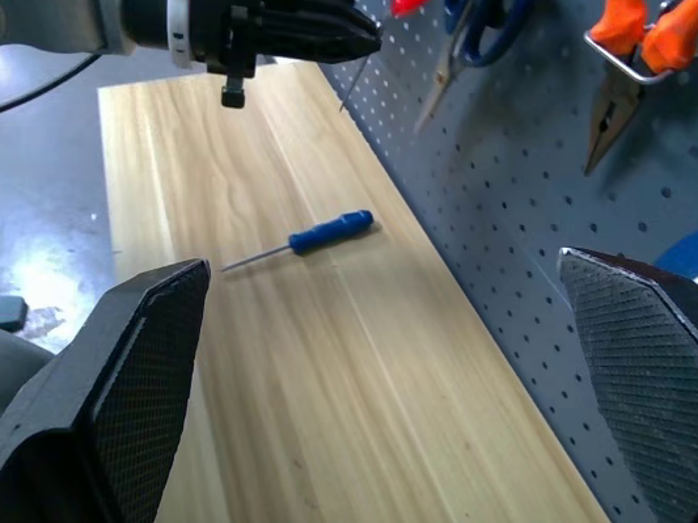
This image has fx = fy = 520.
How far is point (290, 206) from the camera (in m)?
0.53
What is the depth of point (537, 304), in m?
0.39
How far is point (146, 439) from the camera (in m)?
0.07
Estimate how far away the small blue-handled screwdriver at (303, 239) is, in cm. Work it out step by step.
Physical span ≈ 14.9 cm
Opposite edges: (224, 266), (372, 217)
Span in the image = sqrt((372 - 224)^2 + (266 - 217)^2) = 156 px
Depth = focal length * physical span / span in the image = 520 * 14.9 / 156 = 49.7 cm
